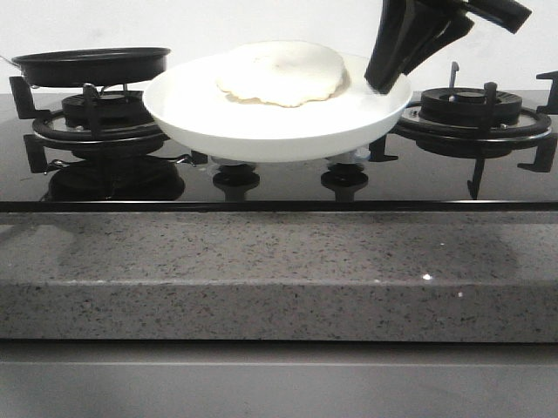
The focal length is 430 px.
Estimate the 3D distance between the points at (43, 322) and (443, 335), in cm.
22.7
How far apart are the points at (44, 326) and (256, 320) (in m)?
0.122
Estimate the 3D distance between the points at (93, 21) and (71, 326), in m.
0.673
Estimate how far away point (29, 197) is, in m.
0.874
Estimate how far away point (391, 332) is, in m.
0.242
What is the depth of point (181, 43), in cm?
75.7
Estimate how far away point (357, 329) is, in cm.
24.2
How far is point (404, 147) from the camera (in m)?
0.816
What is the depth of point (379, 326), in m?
0.241
